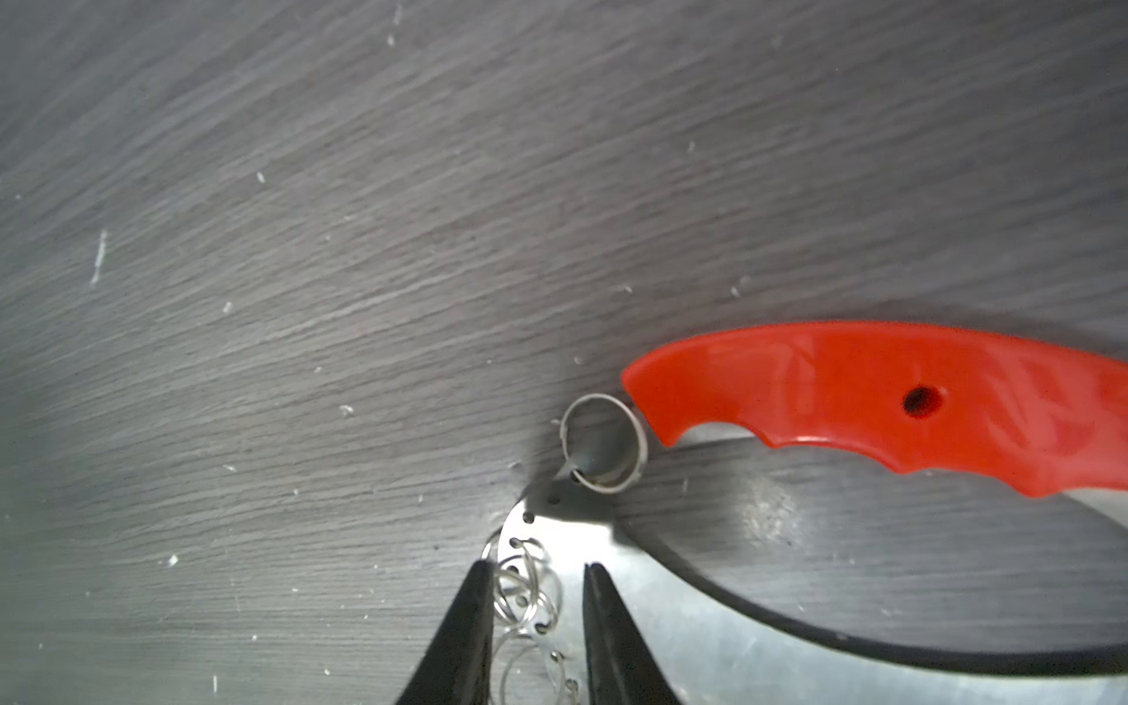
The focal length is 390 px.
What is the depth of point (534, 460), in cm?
10.9
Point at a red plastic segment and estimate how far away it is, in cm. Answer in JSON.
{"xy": [1004, 407], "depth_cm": 7.6}
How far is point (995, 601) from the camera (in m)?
0.09
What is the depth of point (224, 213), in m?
0.12
